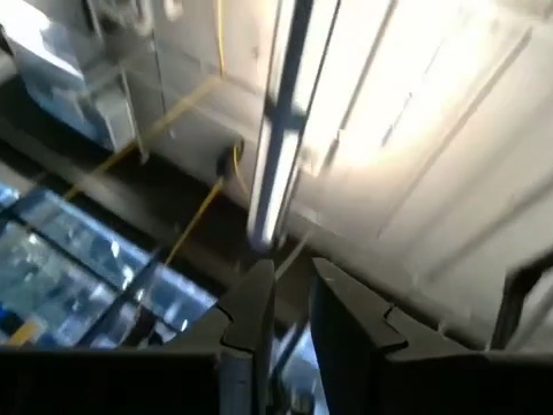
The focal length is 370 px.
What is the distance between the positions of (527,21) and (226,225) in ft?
6.671

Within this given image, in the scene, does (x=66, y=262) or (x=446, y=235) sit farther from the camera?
(x=66, y=262)

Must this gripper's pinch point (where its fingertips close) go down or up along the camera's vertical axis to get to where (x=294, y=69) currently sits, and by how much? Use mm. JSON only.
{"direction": "up", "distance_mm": 464}

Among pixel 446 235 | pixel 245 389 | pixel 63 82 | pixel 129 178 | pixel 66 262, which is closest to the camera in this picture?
pixel 245 389

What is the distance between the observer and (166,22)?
1.775 metres

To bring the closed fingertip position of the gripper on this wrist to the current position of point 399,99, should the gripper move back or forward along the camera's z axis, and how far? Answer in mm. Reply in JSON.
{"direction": "forward", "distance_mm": 1374}

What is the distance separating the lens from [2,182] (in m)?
2.483

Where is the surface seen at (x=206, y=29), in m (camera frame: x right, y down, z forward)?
(-0.323, -0.822, 1.710)

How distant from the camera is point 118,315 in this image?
2.308 meters

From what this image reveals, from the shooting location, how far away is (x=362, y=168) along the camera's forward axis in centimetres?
182.5

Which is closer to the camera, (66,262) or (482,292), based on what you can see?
(482,292)

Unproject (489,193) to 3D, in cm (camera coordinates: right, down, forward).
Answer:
(89.9, -6.1, 161.6)

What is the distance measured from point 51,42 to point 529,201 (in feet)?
7.989

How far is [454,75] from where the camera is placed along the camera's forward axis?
1.327 m

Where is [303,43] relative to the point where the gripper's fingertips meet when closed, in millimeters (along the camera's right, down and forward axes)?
(75, -512, 1015)

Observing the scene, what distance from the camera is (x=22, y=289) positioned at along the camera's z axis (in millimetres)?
2240

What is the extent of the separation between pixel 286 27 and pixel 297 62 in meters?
0.113

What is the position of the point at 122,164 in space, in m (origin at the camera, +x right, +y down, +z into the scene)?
(-1.146, -0.321, 2.722)

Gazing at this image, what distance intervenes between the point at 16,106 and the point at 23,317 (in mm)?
1581

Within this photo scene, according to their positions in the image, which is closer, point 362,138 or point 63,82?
point 362,138

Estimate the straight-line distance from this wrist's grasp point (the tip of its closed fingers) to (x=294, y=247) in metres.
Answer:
2.529

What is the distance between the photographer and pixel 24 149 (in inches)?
102.21

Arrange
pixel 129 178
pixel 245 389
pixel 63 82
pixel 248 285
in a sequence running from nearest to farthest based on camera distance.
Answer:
pixel 245 389 → pixel 248 285 → pixel 63 82 → pixel 129 178

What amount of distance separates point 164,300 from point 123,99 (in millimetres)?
1315

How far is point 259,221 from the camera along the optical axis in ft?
6.617

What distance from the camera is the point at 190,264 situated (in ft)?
8.289

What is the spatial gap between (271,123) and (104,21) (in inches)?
48.35
